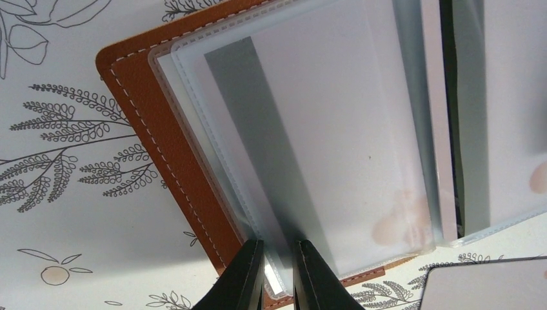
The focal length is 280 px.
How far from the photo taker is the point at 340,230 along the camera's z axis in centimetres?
9.3

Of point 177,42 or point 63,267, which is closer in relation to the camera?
point 177,42

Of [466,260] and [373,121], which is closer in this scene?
[373,121]

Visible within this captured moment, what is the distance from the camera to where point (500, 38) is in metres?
0.077

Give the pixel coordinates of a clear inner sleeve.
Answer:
(322, 129)

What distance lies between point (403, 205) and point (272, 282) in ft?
0.175

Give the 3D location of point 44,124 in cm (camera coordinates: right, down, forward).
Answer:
(-6.6, -0.8, 7.9)

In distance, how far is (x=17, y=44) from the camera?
0.073 m

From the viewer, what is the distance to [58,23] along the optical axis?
2.85 inches

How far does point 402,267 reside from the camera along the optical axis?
115 mm

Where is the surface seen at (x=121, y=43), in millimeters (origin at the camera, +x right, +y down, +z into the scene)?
(-41, -29, 74)

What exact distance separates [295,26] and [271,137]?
30 mm

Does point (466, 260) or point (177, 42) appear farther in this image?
point (466, 260)

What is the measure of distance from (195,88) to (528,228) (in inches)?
5.78

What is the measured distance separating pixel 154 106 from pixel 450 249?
126 millimetres

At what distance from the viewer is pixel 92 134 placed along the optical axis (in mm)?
82

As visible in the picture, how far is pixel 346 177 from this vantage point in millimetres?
86

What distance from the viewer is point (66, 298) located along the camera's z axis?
97 mm
